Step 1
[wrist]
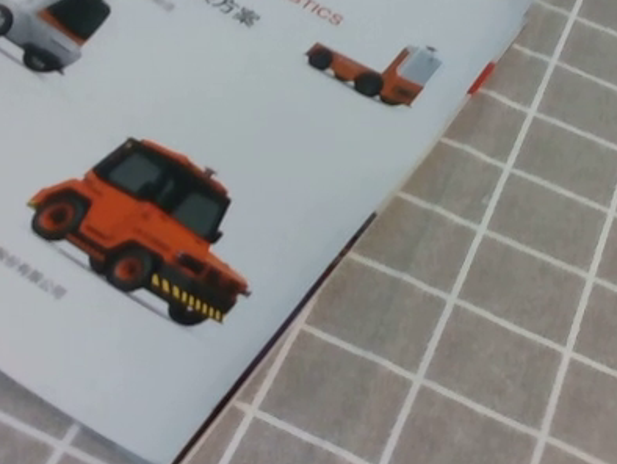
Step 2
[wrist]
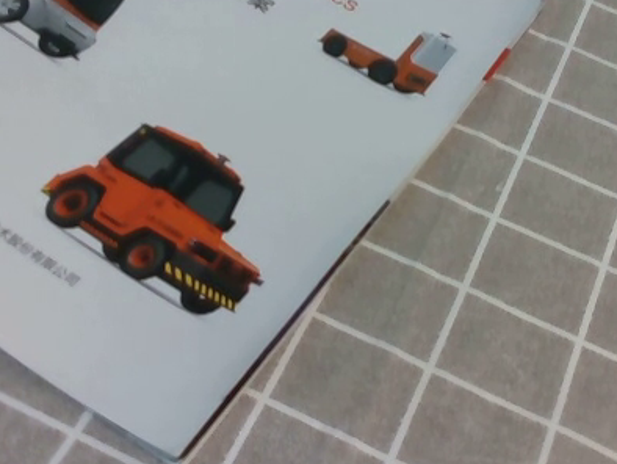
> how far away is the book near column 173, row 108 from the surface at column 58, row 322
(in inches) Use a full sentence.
The vector from the surface at column 58, row 322 to the book near column 173, row 108 has a length of 4.1 inches.
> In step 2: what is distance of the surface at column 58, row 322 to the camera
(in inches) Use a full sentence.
The surface at column 58, row 322 sits 13.1 inches from the camera.
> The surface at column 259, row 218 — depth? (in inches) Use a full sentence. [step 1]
Looking through the camera, the surface at column 259, row 218 is about 14.6 inches away.
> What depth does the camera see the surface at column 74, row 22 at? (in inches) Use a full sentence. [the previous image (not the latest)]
The surface at column 74, row 22 lies at roughly 16.3 inches from the camera.
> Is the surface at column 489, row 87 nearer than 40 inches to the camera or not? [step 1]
Yes.
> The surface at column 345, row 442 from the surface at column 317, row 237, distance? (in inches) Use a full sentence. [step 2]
As the crow flies, the surface at column 345, row 442 to the surface at column 317, row 237 is 3.2 inches.
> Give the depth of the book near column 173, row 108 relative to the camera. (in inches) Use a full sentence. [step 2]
The depth of the book near column 173, row 108 is 15.4 inches.
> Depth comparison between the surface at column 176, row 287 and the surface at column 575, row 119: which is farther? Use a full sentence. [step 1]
Of the surface at column 176, row 287 and the surface at column 575, row 119, the one with the larger depth is the surface at column 575, row 119.
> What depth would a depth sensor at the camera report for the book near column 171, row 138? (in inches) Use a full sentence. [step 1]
In camera coordinates, the book near column 171, row 138 has a depth of 15.3 inches.
